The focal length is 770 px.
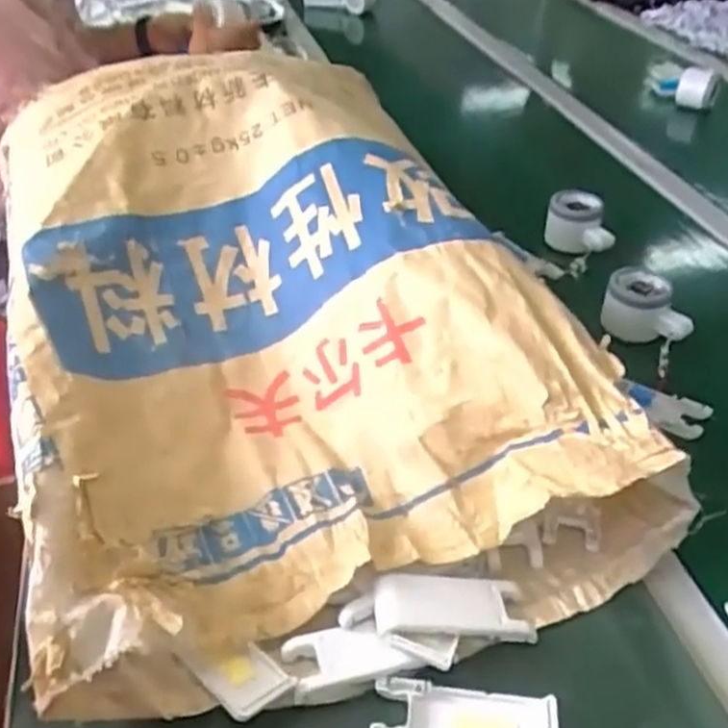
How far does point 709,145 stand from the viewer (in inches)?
54.46

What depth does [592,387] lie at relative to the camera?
0.518 meters

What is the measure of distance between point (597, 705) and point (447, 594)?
0.355ft

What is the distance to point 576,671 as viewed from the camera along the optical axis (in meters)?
0.485

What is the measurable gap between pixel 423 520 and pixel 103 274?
0.331 m

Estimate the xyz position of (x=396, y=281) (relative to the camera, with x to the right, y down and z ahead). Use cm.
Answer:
(2.5, -6.2, 57.8)

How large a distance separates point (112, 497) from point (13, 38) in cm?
77.7

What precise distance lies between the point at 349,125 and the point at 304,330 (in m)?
0.234

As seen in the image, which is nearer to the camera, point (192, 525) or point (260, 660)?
point (260, 660)

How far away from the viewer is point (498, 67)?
6.632ft

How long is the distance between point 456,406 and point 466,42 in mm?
1679

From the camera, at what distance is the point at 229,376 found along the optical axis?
625 mm

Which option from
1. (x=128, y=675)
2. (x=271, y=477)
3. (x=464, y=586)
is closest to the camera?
(x=128, y=675)

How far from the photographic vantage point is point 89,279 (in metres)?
0.623

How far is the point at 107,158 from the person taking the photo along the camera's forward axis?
0.710 metres

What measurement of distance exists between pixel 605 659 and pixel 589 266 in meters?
0.487

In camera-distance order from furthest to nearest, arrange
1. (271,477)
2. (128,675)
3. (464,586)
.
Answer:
(271,477) > (464,586) > (128,675)

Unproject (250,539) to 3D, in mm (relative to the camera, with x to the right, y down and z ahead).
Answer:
(-79, 122, 536)

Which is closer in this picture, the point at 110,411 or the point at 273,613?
the point at 273,613

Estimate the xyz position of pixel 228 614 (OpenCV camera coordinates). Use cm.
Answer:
(-8.6, 15.8, 49.0)

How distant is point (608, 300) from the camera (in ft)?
2.482

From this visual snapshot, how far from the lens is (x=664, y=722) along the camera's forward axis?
0.458 meters
